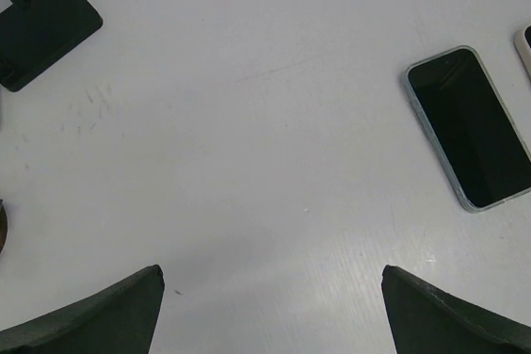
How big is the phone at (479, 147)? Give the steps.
Real size: about 14.8 cm
Opposite edges: (434, 57), (506, 200)
Size in pixels = sqrt((506 - 434)^2 + (200 - 57)^2) = 160 px
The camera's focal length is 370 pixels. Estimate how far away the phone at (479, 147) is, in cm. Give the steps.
Depth = focal length * real size / size in pixels = 370 * 14.8 / 160 = 34.2 cm
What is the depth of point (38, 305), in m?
0.322
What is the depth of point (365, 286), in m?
0.323
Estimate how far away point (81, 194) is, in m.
0.336
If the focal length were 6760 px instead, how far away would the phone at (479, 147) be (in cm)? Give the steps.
Depth = focal length * real size / size in pixels = 6760 * 14.8 / 160 = 625.3 cm
